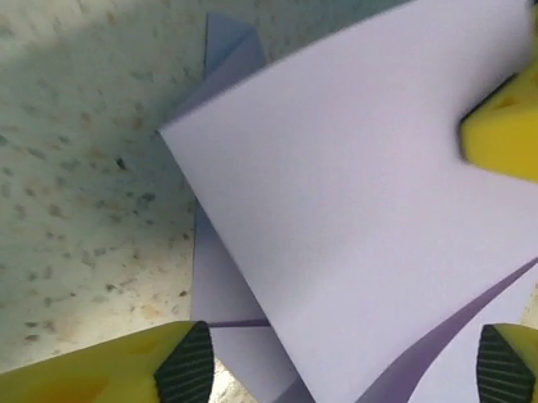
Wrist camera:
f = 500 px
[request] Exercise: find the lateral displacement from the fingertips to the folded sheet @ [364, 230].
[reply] 0.5 cm to the right
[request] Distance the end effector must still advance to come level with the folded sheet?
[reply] 4.4 cm
